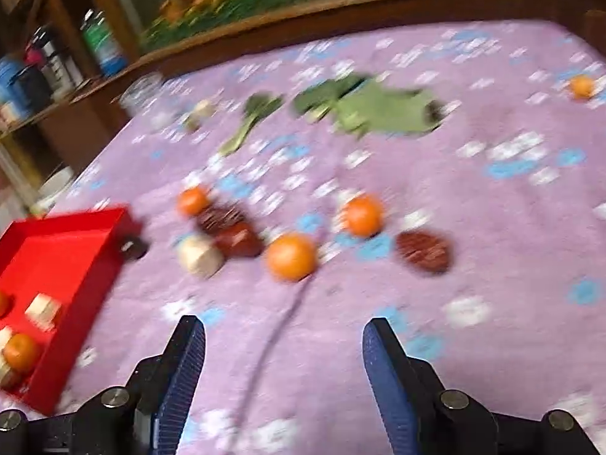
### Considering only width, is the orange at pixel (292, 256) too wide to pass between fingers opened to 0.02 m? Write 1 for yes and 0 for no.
1

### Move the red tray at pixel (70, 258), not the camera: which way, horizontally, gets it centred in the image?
Right.

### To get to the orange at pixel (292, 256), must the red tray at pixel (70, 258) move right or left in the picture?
Right.

